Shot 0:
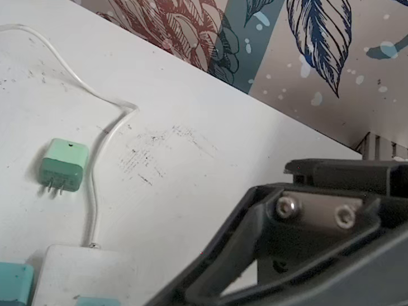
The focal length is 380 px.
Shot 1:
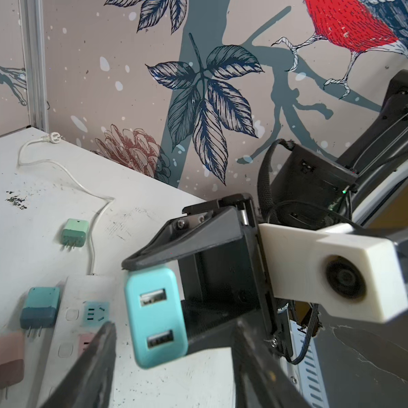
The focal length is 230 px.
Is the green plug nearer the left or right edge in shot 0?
Left

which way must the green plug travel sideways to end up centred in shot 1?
Right

